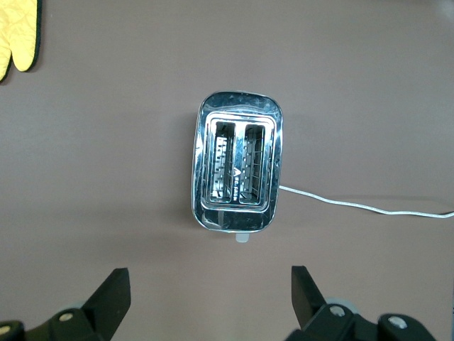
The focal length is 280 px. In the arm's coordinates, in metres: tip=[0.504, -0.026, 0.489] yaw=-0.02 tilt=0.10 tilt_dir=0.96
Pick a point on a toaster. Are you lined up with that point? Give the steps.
Toaster: pixel (236, 170)
Where the gripper would land: (211, 199)
Error right in the picture ≈ 0.045 m
Error up in the picture ≈ 0.049 m
Picture right, in the arm's axes = (cos(yaw), sin(yaw)) = (cos(-0.02), sin(-0.02)) = (1.000, -0.020)
Picture up, in the arm's axes = (-sin(yaw), cos(yaw)) = (0.020, 1.000)
Move = error right × picture right + error up × picture up = 0.045 × (1.000, -0.020) + 0.049 × (0.020, 1.000) = (0.046, 0.048) m
Target = tip + move = (0.504, -0.026) + (0.046, 0.048) = (0.550, 0.022) m
Length of the move = √(0.046² + 0.048²) = 0.066 m
Lined up (within 0.02 m)? 0.066 ≥ 0.02, so no
